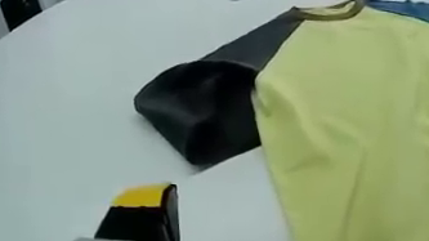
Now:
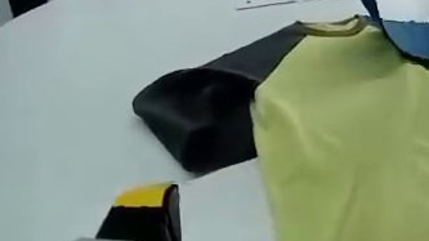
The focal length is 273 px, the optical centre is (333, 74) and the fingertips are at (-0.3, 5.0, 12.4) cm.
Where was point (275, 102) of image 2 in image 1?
[275, 89]
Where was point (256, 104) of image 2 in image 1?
[257, 92]
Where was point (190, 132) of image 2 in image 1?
[192, 125]
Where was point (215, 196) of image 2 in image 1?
[221, 187]
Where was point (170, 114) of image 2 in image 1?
[172, 109]
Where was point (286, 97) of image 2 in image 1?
[287, 83]
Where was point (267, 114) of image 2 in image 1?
[268, 101]
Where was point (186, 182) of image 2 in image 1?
[190, 176]
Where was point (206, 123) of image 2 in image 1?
[208, 115]
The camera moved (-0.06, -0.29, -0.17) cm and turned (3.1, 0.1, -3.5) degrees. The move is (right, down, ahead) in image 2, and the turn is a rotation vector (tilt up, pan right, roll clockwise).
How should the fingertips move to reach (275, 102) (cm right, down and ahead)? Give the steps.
In image 1: (275, 89)
Lens distortion: small
Corrected for the turn = (275, 89) rotated by (-3.1, -0.1, 3.5) degrees = (273, 100)
Shift in x = 273 - 275 = -2 px, too small to triangulate
Estimated depth ≈ 30.0 cm
Right of the camera = (x - centre x) * depth / focal length = (275 - 333) * 30.0 / 273 = -6.4 cm
Down from the camera = (y - centre y) * depth / focal length = (102 - 74) * 30.0 / 273 = 3.1 cm
Offset = (right, down, depth) - fingertips = (-6.4, 3.1, 30.0) - (-0.3, 5.0, 12.4) = (-6.1, -1.9, 17.6) cm
Between the fingers? no
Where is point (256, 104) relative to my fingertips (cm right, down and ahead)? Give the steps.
In image 1: (257, 92)
Lens distortion: small
Corrected for the turn = (257, 92) rotated by (-3.1, -0.1, 3.5) degrees = (255, 102)
Shift in y = 102 - 104 = -2 px, too small to triangulate
Estimated depth ≈ 30.0 cm
Right of the camera ≈ -8.7 cm
Down from the camera ≈ 3.3 cm
Offset = (right, down, depth) - fingertips = (-8.7, 3.3, 30.0) - (-0.3, 5.0, 12.4) = (-8.4, -1.7, 17.6) cm
Between the fingers? no
